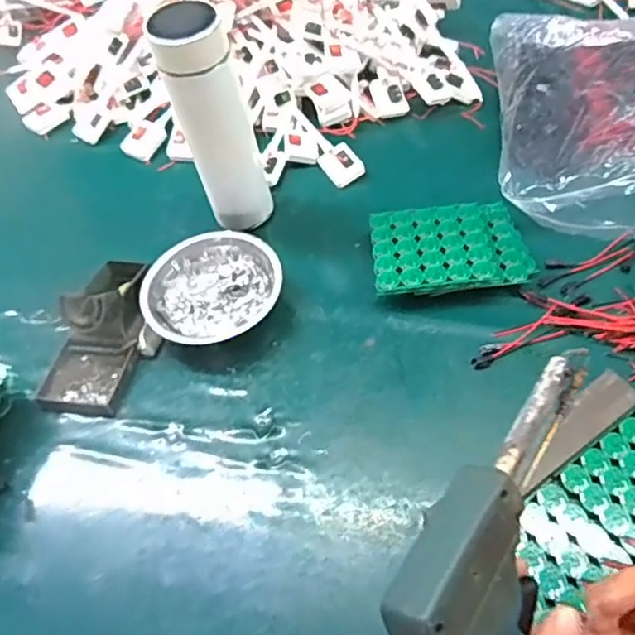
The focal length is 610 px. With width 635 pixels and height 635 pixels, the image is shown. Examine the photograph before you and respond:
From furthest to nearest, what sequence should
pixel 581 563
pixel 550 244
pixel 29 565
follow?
pixel 550 244 > pixel 29 565 > pixel 581 563

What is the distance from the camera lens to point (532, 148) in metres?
0.621

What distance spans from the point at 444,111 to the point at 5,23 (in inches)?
26.38

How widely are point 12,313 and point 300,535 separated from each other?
37.7cm

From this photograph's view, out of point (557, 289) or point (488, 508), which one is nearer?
point (488, 508)

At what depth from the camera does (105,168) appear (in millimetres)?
752

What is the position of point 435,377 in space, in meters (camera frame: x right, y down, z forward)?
(0.105, 0.051, 0.530)

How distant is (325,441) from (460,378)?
128mm

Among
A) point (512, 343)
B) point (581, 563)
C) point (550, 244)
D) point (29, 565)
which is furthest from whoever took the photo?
point (550, 244)

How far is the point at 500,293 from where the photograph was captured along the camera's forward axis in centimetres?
57.4

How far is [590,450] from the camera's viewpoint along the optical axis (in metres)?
0.469

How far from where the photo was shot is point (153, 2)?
0.736 metres

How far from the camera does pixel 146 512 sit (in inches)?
19.41

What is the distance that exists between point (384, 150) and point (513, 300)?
0.843 feet

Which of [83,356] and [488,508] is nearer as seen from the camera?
[488,508]

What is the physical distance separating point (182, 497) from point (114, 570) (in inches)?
2.63

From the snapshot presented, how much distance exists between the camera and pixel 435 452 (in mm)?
492

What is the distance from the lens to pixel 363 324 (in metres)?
0.572

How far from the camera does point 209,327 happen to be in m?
0.583

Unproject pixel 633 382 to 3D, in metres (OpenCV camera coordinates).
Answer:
(0.271, 0.054, 0.505)

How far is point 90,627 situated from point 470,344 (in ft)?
1.199

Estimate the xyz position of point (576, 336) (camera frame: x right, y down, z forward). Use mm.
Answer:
(234, 16, 532)
